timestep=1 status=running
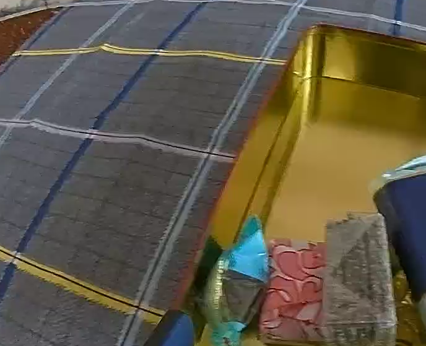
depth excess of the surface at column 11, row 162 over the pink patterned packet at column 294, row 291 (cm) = 13.4
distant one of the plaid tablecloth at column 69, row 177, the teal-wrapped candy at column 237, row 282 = plaid tablecloth
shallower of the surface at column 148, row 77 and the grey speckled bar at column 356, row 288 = grey speckled bar at column 356, row 288
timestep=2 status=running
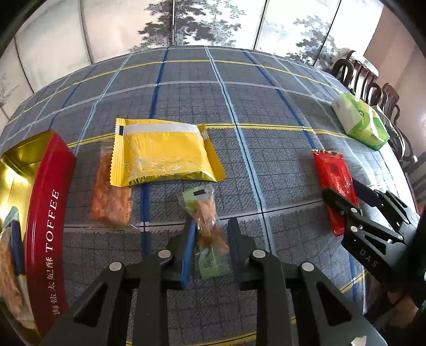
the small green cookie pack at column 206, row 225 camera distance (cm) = 11.4
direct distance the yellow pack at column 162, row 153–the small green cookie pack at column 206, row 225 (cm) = 6.9
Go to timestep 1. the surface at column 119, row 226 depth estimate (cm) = 22.7
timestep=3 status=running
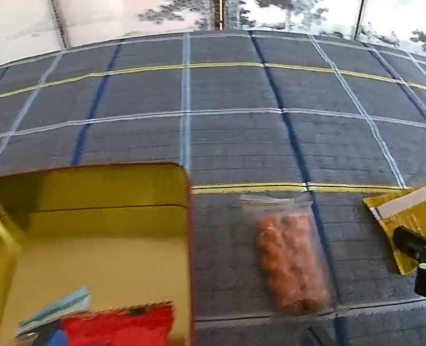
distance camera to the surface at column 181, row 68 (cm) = 40.7
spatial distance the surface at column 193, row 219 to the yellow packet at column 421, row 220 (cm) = 19.0
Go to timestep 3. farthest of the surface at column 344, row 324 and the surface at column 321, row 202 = surface at column 321, row 202
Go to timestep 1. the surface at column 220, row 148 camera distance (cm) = 25.3
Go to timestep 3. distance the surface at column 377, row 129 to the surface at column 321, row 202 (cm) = 14.6
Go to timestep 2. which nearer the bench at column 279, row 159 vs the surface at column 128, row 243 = surface at column 128, row 243
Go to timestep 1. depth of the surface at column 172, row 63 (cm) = 32.7
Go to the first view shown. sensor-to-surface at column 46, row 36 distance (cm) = 43.1
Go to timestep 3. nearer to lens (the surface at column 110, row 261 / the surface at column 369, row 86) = surface at column 110, row 261
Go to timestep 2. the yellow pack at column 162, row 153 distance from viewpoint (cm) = 13.2
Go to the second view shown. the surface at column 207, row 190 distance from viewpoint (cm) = 13.9
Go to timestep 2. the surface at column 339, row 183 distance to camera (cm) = 14.9
